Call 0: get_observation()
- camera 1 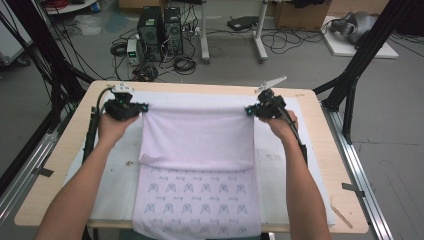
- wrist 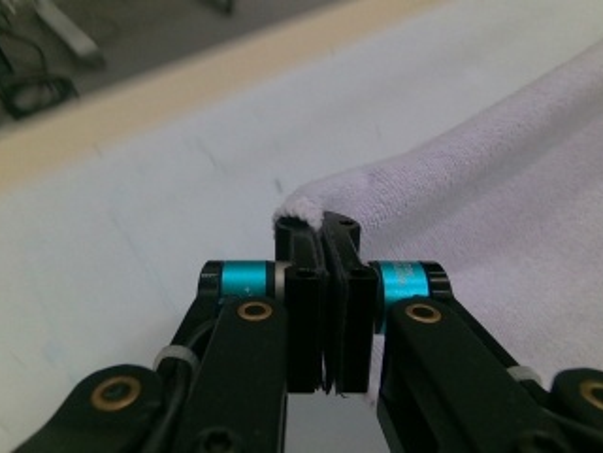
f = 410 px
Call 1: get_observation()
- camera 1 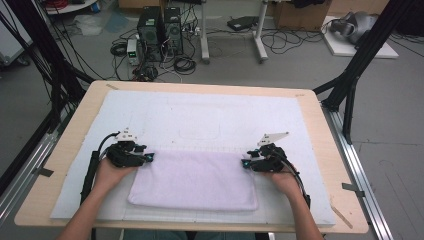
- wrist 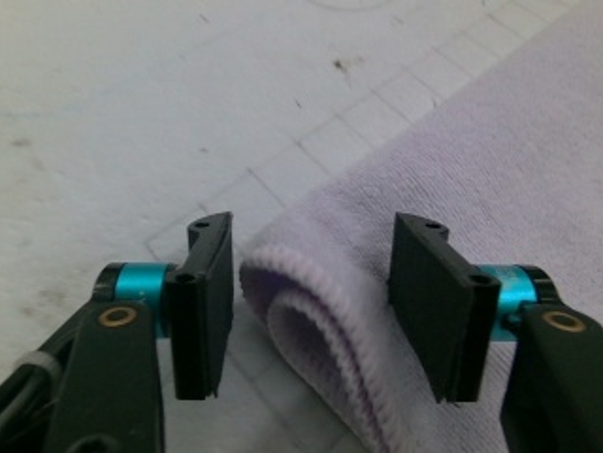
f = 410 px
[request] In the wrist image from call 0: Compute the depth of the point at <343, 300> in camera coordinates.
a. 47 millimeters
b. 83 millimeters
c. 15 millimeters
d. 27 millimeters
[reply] b
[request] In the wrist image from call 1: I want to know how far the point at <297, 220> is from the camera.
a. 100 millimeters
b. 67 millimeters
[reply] a
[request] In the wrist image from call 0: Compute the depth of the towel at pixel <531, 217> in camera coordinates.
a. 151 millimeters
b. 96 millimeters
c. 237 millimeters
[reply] c
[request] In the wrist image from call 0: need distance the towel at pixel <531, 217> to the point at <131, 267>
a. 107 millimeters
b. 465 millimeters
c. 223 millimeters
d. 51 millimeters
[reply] c
